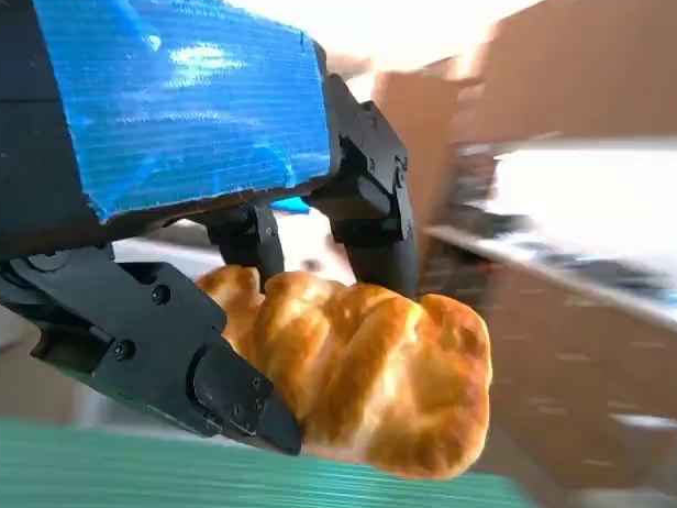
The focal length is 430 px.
Input: State how much farther from the camera pixel (553, 240) is than pixel (633, 359).
(A) 5.9 feet (B) 3.2 feet
Output: (B) 3.2 feet
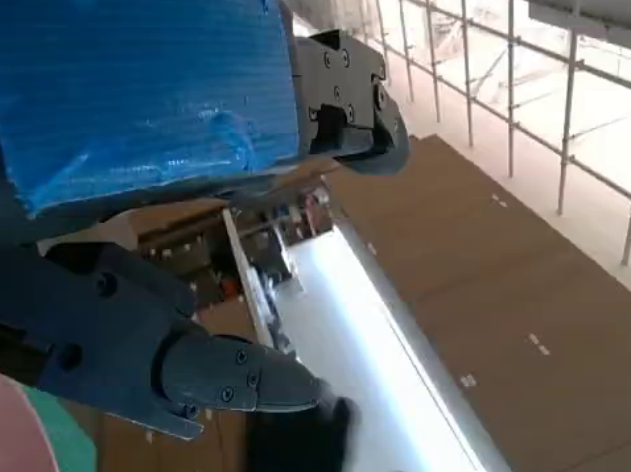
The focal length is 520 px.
Input: State how much farther from the camera pixel (532, 104) is than pixel (592, 365).
(A) 1.4 feet (B) 2.7 feet (C) 5.2 feet
Output: (C) 5.2 feet
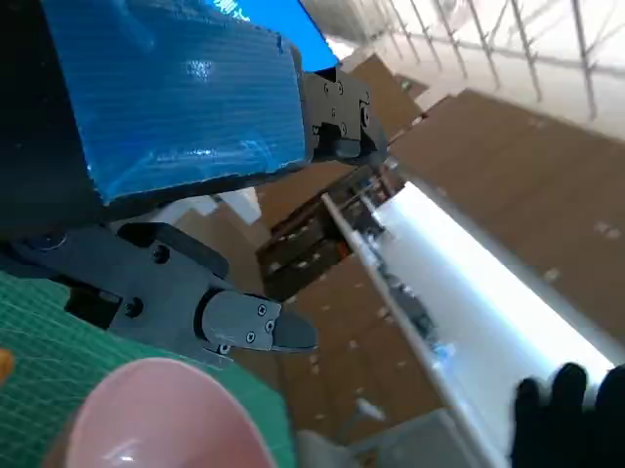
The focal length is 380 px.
Input: State how much farther from the camera pixel (272, 214) is than pixel (202, 232).
(A) 9.7 feet (B) 20.2 feet (C) 2.2 feet (D) 4.6 feet
Output: (D) 4.6 feet
